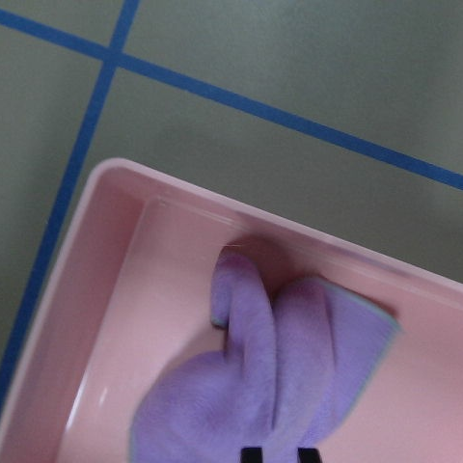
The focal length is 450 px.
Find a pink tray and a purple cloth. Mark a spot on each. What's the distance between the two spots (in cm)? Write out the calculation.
Pink tray: at (176, 189), depth ~ 23.1 cm
Purple cloth: at (271, 377), depth ~ 25.5 cm
Offset in the image plane ~ 11.7 cm
Depth offset = 25.5 - 23.1 = 2.4 cm
Total distance = sqrt(offset in the image plane**2 + depth offset**2) = sqrt(11.7**2 + 2.4**2) = 11.9 cm
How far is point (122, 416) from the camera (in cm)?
31.4
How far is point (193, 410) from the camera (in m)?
0.27
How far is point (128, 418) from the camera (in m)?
0.31
